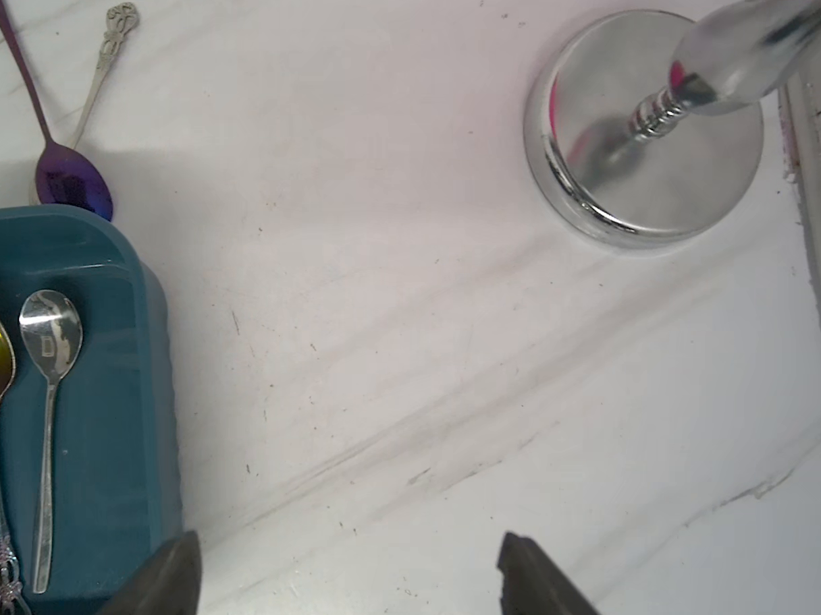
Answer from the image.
> Robot self-check: advance 14 cm in gripper direction; still short of the silver spoon at [48, 316]?
Yes
> Robot self-check: advance 40 cm in gripper direction; still short of the dark shiny spoon at [67, 179]?
No
> Determine if the dark shiny spoon at [67, 179] is positioned left of the end effector.
Yes
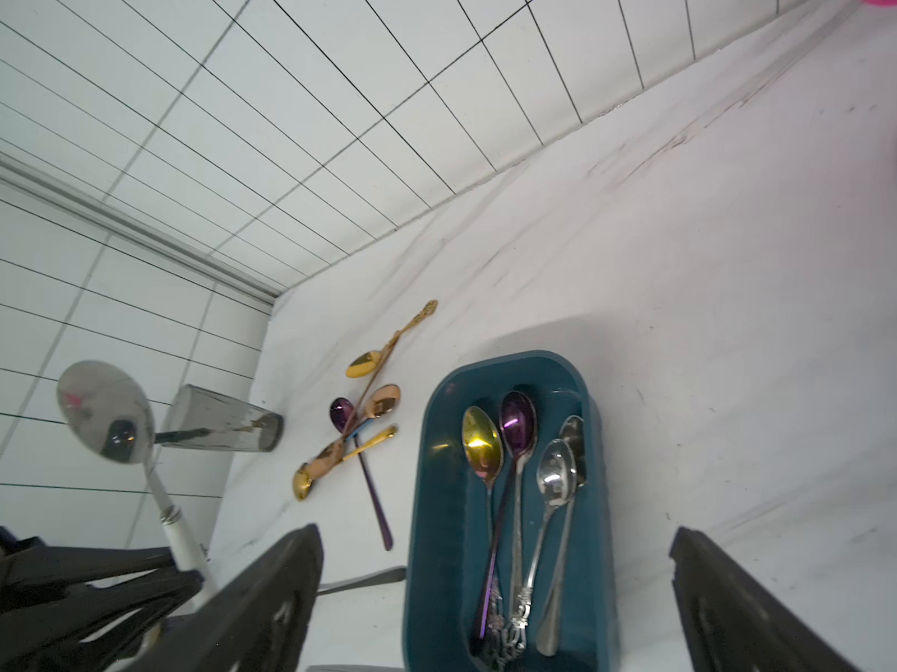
> Robot self-check: advance 46 cm in gripper direction; still short of the handle at [388, 432]?
No
> Robot self-check: advance 40 cm in gripper direction; still short of the silver-bowled spoon at [556, 472]?
No
> Determine if the silver-bowled spoon at [556, 472] is positioned left of the end effector.
No
